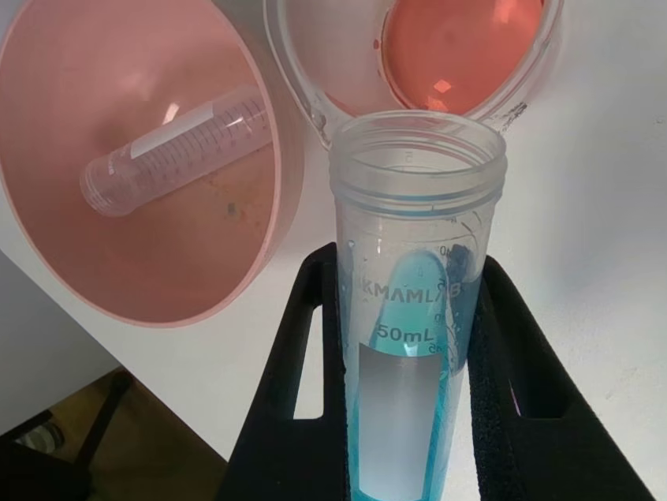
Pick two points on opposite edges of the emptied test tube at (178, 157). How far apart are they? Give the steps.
Physical span ≈ 2.9 cm
Opposite edges: (162, 125), (190, 182)
Span in the image = √((190 − 162)² + (182 − 125)²) = 64 px
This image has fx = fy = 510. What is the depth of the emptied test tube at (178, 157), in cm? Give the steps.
Distance from the camera = focal length × physical span ÷ span in the image = 510 × 2.9 ÷ 64 = 23.1 cm
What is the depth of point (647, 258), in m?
0.227
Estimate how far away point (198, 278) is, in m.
0.267
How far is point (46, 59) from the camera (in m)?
0.229
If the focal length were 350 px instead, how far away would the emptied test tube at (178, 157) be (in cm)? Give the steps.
Distance from the camera = focal length × physical span ÷ span in the image = 350 × 2.9 ÷ 64 = 15.9 cm
